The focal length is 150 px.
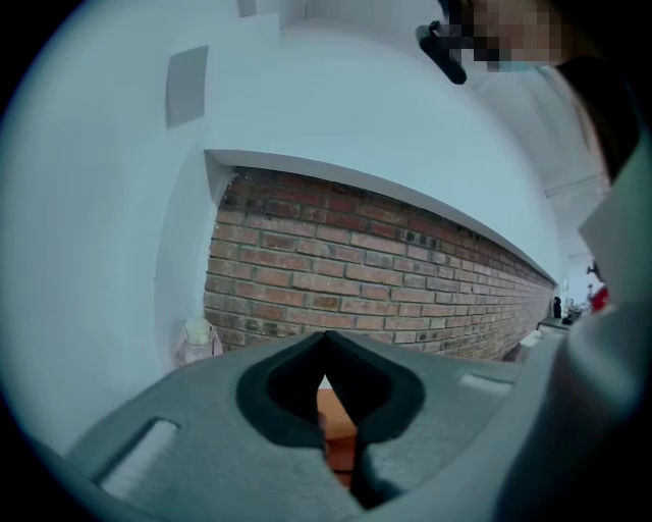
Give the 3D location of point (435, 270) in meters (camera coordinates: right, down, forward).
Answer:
(0.482, 0.054, 0.593)

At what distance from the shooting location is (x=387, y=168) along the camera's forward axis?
15.92 inches

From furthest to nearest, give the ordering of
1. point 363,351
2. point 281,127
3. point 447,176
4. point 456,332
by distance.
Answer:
point 456,332 > point 447,176 > point 281,127 > point 363,351

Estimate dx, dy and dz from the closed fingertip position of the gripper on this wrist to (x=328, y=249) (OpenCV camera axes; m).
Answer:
(0.001, -0.084, 0.409)

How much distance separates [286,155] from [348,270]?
403 mm

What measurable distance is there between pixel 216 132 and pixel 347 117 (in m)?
0.406

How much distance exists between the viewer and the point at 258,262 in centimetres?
47.8

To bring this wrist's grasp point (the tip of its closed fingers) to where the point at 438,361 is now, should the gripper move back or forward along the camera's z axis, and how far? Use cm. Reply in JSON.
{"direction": "back", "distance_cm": 5.5}

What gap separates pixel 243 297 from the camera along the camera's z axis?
46.6 cm

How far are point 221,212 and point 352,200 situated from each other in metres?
0.470

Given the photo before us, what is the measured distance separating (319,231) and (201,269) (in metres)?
0.419

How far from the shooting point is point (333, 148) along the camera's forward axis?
0.377 meters

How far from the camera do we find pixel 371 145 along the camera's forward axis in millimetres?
398

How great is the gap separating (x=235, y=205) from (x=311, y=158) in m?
0.302

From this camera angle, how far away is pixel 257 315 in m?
0.469

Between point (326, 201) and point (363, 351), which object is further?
point (326, 201)

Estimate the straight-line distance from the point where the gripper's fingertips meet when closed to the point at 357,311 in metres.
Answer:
0.450

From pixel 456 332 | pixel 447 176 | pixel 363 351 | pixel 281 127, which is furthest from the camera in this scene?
pixel 456 332

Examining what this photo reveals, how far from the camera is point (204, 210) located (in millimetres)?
402

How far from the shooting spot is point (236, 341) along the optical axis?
0.452m

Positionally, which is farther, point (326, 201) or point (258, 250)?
point (326, 201)

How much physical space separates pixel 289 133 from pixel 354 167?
20.8 cm

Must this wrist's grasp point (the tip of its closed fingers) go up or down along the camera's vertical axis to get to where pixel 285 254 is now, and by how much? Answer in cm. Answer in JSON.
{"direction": "up", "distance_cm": 6.6}

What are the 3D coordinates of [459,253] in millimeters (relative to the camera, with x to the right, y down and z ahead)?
(670, -25, 626)

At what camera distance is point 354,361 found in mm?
75

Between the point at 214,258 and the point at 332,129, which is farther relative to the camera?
the point at 214,258

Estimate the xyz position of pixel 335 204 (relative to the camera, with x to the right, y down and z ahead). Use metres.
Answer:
(0.035, -0.192, 0.528)
